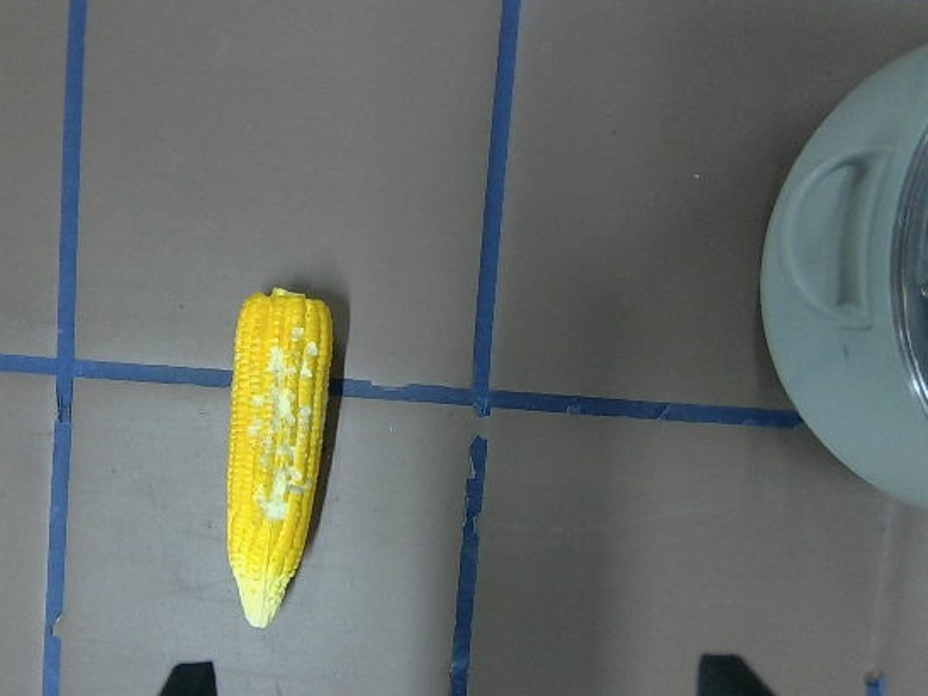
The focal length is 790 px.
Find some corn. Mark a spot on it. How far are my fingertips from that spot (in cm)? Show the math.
Where the fingertips would meet: pixel (450, 677), depth ≈ 16.0 cm
Corn: pixel (285, 328), depth ≈ 39.9 cm
Forward = object depth - fingertip depth = 39.9 - 16.0 = 23.9 cm
Right of the fingertips ≈ -6.5 cm
Down from the fingertips ≈ -9.1 cm
Total distance = sqrt(forward^2 + right^2 + down^2) = sqrt(23.9^2 + (-6.5)^2 + (-9.1)^2) = 26.4 cm
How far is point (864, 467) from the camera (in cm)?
37.6
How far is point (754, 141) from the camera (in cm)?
43.1
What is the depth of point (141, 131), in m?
0.442
